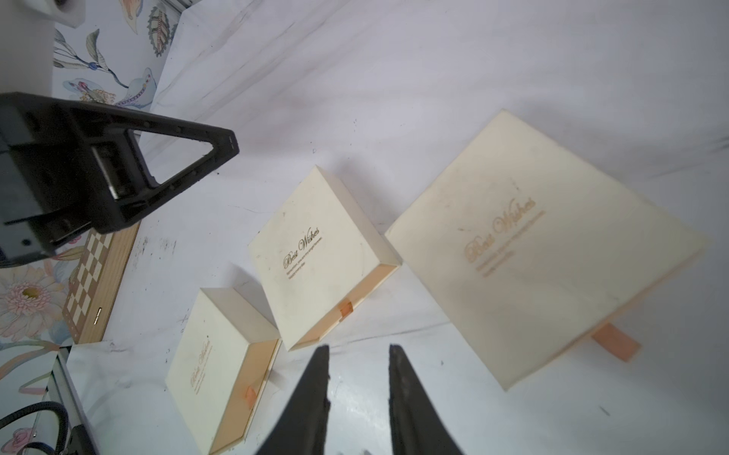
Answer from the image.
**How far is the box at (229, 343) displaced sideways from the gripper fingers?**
left: 10.6 cm

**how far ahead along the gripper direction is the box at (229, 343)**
8.1 cm

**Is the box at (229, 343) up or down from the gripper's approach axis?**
down

